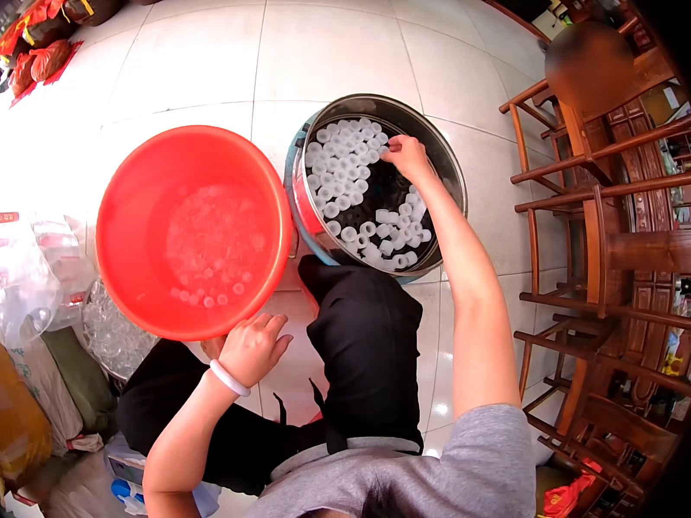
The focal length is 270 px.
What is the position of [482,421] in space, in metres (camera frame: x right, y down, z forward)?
(0.126, 0.142, 0.180)

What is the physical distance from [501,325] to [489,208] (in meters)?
0.781

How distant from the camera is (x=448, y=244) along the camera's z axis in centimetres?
34.3

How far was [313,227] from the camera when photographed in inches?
15.55

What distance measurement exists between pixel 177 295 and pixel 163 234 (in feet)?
0.521

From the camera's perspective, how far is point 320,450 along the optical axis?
0.320 metres

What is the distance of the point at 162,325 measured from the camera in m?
0.377

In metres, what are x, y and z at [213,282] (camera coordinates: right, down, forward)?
(-0.311, 0.057, 0.573)

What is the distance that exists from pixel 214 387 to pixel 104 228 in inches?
13.42

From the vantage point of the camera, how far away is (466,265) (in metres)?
0.314

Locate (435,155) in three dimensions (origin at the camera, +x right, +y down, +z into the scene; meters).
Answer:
(0.192, -0.214, 0.501)

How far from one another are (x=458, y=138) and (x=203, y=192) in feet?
2.853

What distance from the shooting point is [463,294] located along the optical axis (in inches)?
12.20

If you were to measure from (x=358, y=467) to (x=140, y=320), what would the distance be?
39.1 cm

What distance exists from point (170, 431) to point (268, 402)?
52.8 cm

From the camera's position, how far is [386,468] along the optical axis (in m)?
0.194

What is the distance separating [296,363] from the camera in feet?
2.294

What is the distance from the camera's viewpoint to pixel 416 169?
0.392 metres
